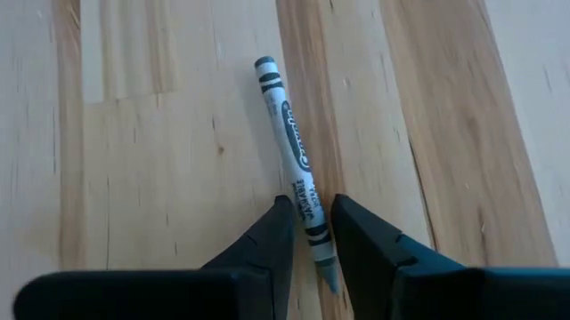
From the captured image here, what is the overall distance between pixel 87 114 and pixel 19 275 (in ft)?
0.219

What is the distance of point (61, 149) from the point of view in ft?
0.382

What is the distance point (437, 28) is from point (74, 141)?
0.155 metres

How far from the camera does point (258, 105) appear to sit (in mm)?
116

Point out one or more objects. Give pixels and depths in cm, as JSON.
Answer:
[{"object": "grey crayon", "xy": [294, 160], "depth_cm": 10.6}]

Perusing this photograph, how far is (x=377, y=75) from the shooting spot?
4.54 inches

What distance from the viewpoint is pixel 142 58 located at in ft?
0.396

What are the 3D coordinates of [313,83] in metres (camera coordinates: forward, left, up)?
(0.116, -0.010, 0.031)

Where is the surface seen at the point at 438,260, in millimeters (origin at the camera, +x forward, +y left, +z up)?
(62, -32, -22)

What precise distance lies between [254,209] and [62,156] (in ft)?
0.267

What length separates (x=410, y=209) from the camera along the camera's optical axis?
0.108 metres

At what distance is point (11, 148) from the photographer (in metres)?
0.118

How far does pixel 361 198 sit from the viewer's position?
0.109 m

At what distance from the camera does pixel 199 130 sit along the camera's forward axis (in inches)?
4.54

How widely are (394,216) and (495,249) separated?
3.8cm
